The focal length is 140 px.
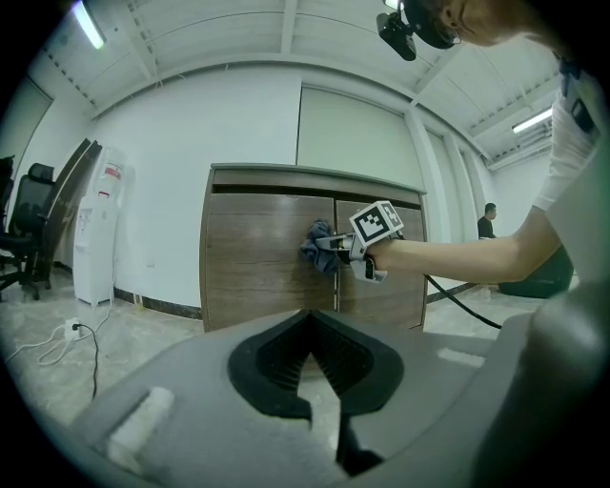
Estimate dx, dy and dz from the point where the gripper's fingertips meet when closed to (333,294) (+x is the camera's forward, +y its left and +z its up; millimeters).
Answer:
(276, -70, -98)

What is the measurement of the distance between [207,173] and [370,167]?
1.415 meters

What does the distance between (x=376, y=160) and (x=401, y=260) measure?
1433 mm

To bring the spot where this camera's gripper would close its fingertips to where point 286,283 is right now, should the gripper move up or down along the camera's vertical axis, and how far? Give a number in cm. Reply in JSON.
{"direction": "down", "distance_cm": 5.8}

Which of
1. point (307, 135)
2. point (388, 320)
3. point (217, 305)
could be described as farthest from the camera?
point (307, 135)

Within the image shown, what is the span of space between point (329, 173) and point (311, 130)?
1162 mm

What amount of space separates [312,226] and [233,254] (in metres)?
0.223

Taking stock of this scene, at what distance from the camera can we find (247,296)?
1.138 feet

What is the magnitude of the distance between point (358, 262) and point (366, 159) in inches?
53.89

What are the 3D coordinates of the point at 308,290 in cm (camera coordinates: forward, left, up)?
(37.6, -0.8, -13.2)

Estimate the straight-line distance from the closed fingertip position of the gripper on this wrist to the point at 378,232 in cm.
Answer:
19.3

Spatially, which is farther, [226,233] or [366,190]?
[366,190]

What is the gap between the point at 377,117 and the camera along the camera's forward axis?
4.348ft

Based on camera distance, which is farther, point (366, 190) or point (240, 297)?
point (366, 190)

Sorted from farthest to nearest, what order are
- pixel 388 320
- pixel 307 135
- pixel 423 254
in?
pixel 307 135 → pixel 388 320 → pixel 423 254

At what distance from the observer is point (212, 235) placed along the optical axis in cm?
34.1

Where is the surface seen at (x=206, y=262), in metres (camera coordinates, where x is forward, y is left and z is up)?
(0.333, 0.262, -0.056)

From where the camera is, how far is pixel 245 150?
91.9 cm

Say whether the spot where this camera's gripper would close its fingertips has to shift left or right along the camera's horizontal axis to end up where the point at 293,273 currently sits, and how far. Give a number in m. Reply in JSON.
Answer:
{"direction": "left", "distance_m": 0.041}

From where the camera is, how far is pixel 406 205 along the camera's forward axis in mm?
457

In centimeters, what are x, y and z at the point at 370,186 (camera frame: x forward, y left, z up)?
(43.2, -21.4, 18.3)

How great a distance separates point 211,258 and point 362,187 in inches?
19.44

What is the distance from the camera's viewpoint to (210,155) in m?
0.868

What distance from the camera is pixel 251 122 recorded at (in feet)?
3.084

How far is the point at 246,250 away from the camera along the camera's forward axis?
0.356 m

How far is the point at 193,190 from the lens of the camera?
834 mm
